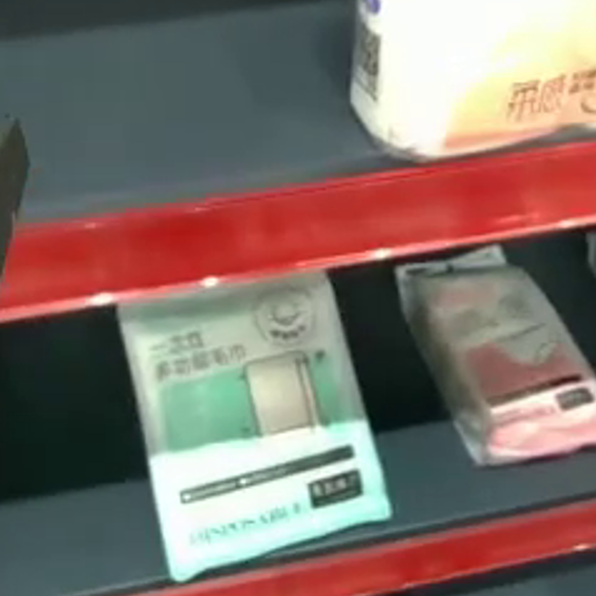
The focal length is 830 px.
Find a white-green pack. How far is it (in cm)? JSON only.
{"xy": [254, 424], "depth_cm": 60.9}
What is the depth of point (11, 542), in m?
0.60
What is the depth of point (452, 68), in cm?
32.4
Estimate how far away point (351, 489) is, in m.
0.61
